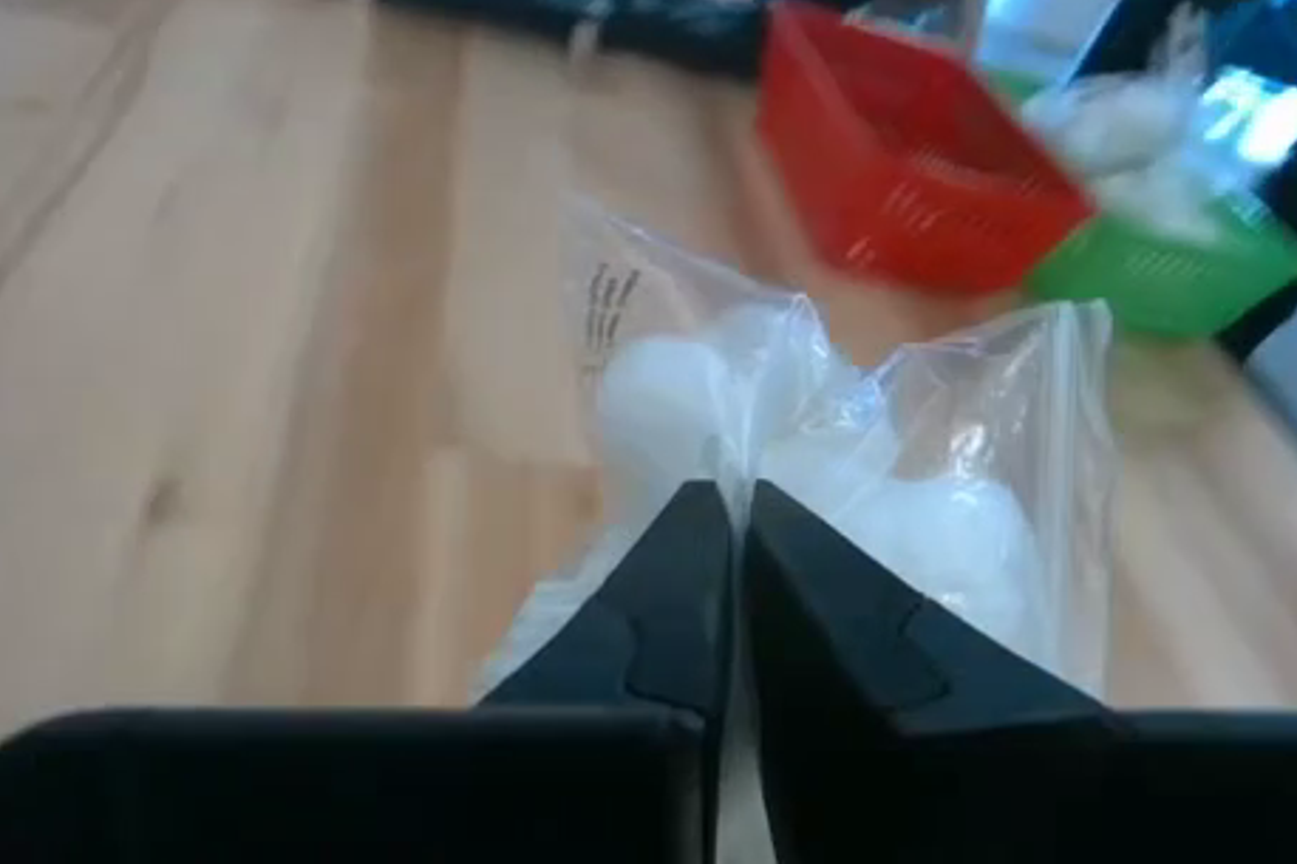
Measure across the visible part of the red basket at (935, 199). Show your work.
True size ≈ 16.0 cm
Edges: (770, 38), (1015, 283)
Size in the image = √((1015 - 770)² + (283 - 38)²) = 346 px
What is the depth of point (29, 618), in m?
0.175
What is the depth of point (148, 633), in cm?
18.1
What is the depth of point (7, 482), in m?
0.195
